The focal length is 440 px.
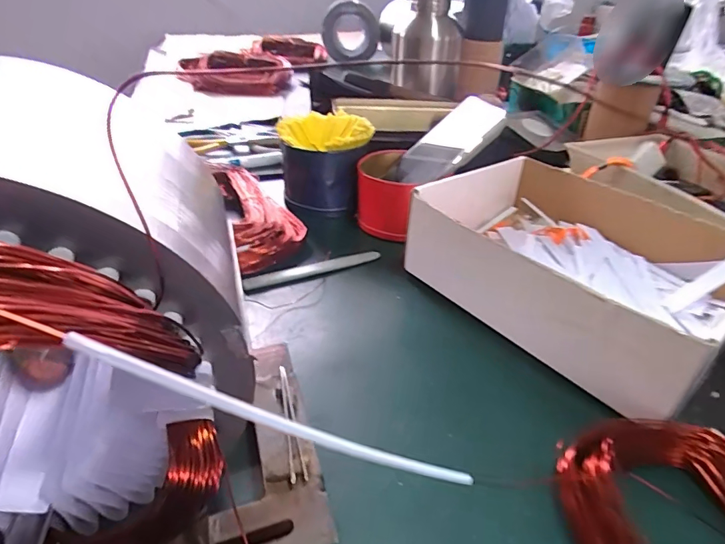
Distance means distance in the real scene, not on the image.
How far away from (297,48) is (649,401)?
1.322 meters

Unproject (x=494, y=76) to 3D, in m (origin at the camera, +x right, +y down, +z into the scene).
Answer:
(0.283, -0.414, 0.918)

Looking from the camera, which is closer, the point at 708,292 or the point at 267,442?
the point at 267,442

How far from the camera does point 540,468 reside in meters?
0.261

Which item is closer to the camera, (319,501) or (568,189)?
(319,501)

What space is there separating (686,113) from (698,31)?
62.6 centimetres

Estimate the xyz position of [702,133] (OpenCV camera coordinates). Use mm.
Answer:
(541, -221, 662)

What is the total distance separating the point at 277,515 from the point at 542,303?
0.210 m

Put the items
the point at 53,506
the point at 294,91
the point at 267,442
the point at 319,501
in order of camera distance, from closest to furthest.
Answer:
the point at 53,506, the point at 319,501, the point at 267,442, the point at 294,91

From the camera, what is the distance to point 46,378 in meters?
0.211

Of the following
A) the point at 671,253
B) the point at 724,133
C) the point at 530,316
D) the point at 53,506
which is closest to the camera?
the point at 53,506

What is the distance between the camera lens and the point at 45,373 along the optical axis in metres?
0.210

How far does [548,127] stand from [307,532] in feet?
2.451

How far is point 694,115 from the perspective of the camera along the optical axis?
69.1cm

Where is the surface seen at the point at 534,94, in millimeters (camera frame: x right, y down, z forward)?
(310, -319, 771)

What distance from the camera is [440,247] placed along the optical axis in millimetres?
376

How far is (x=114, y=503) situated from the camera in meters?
0.169

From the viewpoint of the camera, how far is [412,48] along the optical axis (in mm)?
784

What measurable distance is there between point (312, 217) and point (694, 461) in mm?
411

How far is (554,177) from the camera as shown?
45.1 cm

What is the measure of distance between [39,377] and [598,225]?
17.70 inches

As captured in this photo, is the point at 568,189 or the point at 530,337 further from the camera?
the point at 568,189

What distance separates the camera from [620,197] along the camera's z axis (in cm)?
40.5
